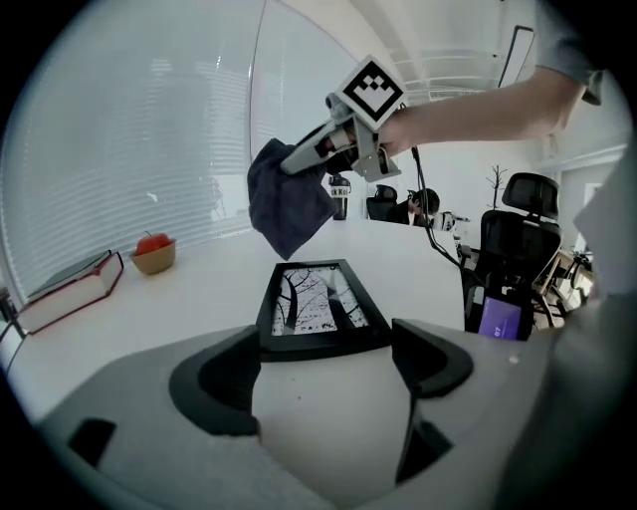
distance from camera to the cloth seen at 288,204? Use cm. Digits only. 21.6
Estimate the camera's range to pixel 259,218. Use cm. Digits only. 21.4
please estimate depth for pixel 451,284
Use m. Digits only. 0.184
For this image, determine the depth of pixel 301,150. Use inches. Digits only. 7.0
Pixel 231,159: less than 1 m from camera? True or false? true
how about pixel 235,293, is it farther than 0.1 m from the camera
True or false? true
